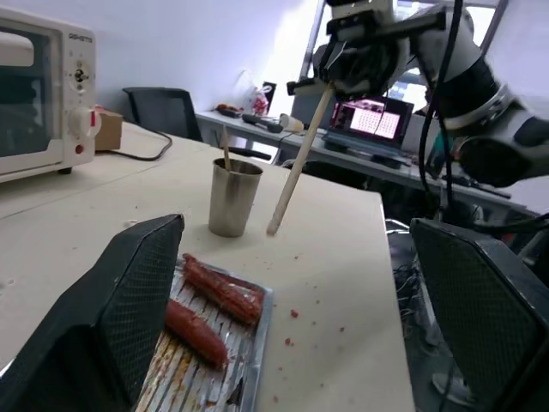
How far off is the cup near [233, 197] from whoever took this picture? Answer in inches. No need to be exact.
16 inches, roughly.
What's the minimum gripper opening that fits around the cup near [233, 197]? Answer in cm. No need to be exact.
I'd put it at 5 centimetres.
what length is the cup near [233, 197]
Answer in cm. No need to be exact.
That's around 10 centimetres.
